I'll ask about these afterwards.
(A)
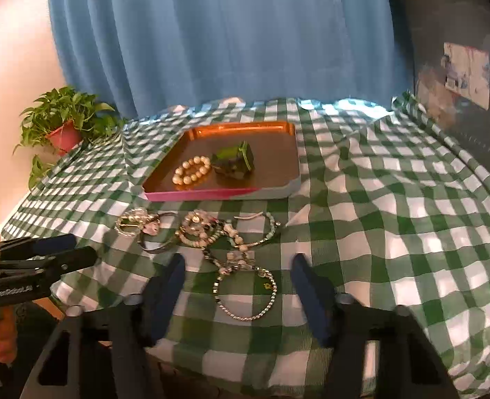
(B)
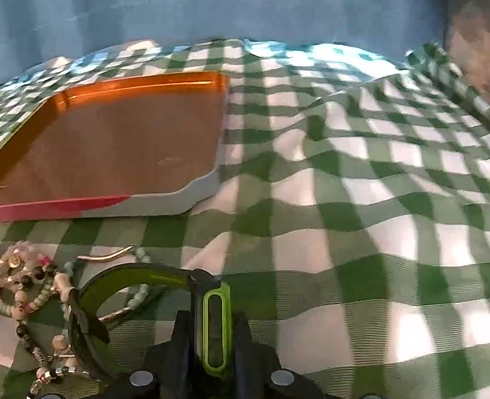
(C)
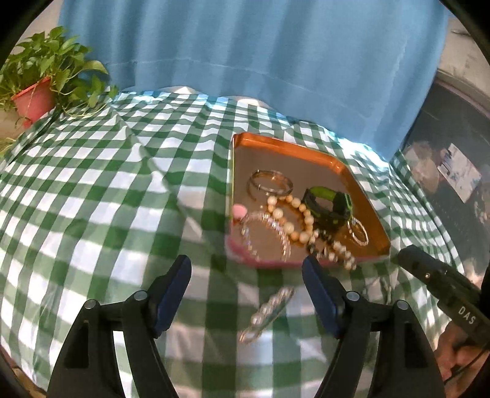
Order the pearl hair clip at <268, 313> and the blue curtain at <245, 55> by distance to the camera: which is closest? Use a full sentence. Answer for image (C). From the camera's viewpoint, the closer of the pearl hair clip at <268, 313> and the blue curtain at <245, 55> is the pearl hair clip.
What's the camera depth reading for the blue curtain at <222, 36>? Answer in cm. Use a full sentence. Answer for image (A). The z-distance from the camera to the blue curtain at <222, 36> is 49.1 centimeters.
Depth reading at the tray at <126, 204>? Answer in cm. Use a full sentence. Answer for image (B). Relative to the camera, the tray at <126, 204> sits at a depth of 17.4 centimeters.
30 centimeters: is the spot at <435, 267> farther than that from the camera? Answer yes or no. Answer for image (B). No
